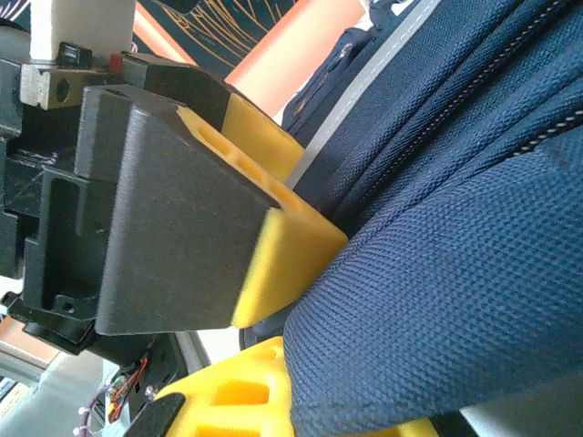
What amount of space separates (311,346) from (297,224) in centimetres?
2.9

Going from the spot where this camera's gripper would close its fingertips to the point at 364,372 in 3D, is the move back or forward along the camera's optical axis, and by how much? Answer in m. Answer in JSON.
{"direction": "back", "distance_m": 0.035}

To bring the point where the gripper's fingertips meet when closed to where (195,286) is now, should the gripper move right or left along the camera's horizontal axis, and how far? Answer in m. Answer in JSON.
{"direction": "left", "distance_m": 0.025}

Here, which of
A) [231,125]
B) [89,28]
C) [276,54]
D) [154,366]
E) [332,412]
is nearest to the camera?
[332,412]

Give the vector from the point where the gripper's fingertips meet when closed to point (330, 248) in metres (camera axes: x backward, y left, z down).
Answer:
(-0.006, -0.009, -0.027)

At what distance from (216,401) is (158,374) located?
0.340 metres

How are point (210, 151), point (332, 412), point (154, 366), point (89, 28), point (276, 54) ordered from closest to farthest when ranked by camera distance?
point (332, 412) < point (210, 151) < point (89, 28) < point (154, 366) < point (276, 54)

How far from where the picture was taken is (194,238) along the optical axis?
0.271 feet

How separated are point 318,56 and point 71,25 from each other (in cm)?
72.9

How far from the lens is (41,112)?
9.3cm

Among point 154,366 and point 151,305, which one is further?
point 154,366

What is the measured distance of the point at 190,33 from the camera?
658 mm

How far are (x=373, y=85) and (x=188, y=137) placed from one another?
0.313ft

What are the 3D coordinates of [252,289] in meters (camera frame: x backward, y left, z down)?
(-0.088, 0.009, 0.016)

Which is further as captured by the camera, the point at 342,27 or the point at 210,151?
the point at 342,27

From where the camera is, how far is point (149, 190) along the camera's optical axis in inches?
3.05

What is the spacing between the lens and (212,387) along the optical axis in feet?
0.215

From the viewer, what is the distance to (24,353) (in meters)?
0.617

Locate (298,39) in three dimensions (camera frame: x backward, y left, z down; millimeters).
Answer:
(-744, -15, -380)

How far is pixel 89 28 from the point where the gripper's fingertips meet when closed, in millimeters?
122

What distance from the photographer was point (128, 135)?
0.243 ft

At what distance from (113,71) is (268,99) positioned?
65.0 centimetres

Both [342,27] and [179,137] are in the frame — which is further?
[342,27]

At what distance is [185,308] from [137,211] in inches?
1.07

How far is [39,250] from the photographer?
0.297 feet

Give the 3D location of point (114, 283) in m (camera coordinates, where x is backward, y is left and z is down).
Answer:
(-0.086, 0.042, 0.015)

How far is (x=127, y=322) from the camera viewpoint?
9.1 centimetres
